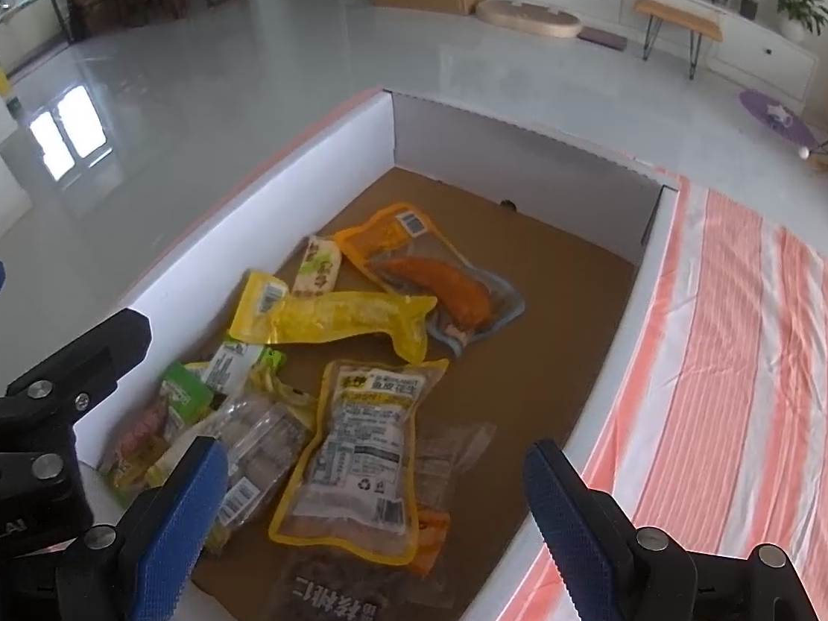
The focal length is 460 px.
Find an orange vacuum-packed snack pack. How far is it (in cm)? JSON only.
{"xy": [399, 246], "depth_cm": 41.4}
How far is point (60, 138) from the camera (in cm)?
200.7
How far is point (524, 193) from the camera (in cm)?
42.3
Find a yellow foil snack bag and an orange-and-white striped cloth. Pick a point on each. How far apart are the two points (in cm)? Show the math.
Yellow foil snack bag: at (270, 317), depth ~ 35.9 cm
Orange-and-white striped cloth: at (742, 432), depth ~ 28.2 cm
Gap in the image plane ~ 40.1 cm
Depth gap = 35.9 - 28.2 = 7.7 cm
Total distance = sqrt(gap in the image plane**2 + depth gap**2) = sqrt(40.1**2 + 7.7**2) = 40.8 cm
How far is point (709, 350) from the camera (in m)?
0.330
